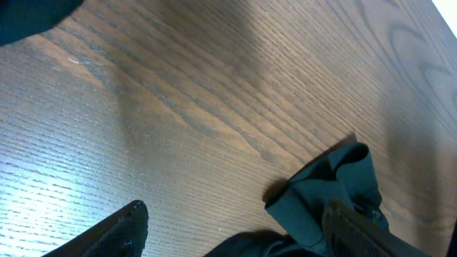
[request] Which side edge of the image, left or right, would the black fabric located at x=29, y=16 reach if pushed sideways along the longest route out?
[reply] right
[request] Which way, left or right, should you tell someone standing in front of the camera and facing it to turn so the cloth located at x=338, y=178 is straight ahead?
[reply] left
